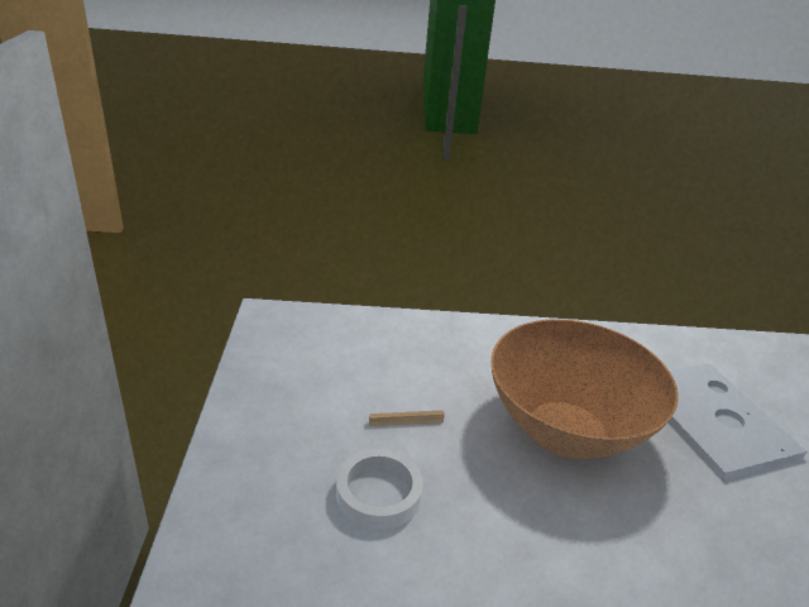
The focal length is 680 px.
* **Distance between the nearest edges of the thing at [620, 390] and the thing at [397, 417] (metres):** 0.08
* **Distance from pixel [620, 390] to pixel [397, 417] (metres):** 0.31
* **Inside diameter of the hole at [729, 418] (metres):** 0.04
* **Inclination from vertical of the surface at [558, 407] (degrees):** 88
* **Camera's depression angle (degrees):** 34
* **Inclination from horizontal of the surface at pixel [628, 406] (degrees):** 52
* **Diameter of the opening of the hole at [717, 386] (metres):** 0.03
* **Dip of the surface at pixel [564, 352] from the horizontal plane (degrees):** 58
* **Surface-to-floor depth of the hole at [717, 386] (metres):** 0.01
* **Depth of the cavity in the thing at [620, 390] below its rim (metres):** 0.10
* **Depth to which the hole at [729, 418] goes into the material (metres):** 0.01
